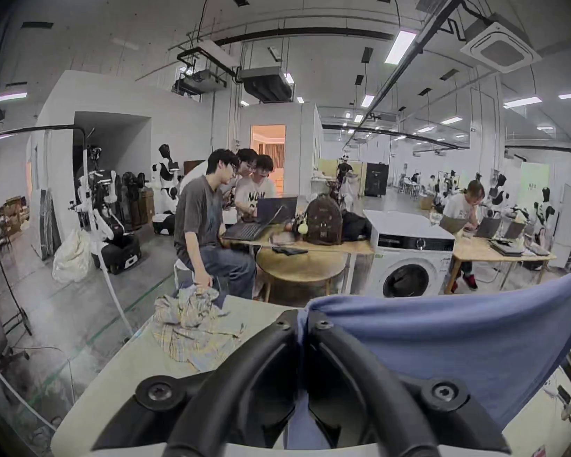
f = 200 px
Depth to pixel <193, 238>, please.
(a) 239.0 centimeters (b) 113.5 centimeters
(b) 113.5 centimeters
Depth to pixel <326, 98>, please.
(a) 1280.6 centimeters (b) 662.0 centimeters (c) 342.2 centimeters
(b) 662.0 centimeters
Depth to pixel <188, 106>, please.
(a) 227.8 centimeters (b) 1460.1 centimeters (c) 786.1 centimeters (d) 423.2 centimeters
(d) 423.2 centimeters
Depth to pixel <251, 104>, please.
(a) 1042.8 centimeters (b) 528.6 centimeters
(b) 528.6 centimeters
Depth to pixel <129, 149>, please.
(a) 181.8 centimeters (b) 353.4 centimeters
(b) 353.4 centimeters
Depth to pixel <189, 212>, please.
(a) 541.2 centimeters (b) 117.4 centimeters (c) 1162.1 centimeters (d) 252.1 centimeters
(b) 117.4 centimeters
